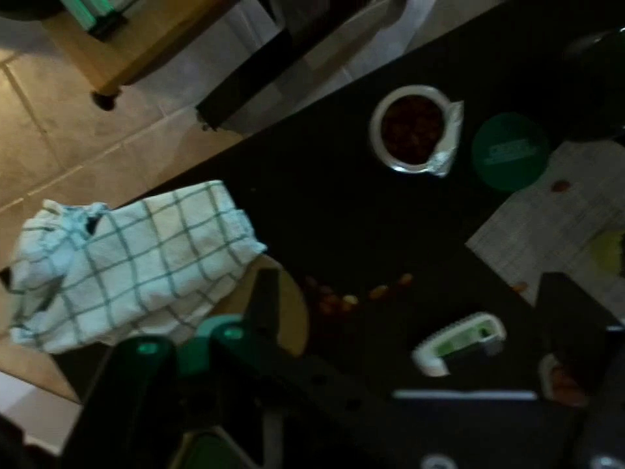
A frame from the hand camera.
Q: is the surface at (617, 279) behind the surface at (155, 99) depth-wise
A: no
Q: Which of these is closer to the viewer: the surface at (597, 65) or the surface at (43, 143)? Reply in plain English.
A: Going with the surface at (597, 65).
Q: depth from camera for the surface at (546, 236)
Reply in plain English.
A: It's about 54 cm away.
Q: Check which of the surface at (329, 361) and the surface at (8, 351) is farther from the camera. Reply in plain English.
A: Farther: the surface at (8, 351)
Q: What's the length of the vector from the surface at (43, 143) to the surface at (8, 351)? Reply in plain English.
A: Roughly 62 cm.
